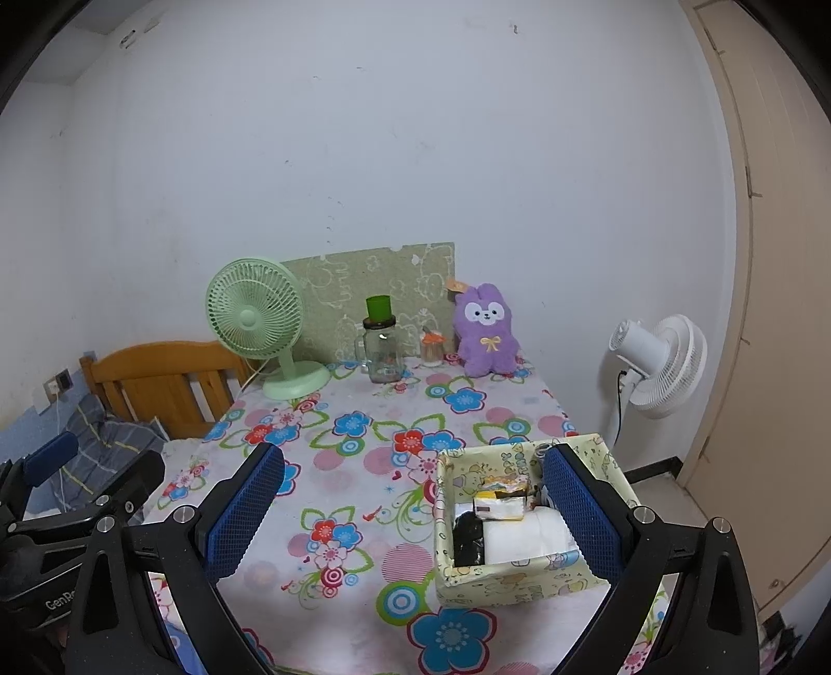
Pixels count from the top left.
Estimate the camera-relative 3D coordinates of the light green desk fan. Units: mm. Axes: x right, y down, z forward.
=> (-296, -55, 570)
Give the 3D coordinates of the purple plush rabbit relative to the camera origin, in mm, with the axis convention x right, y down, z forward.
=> (161, -56, 687)
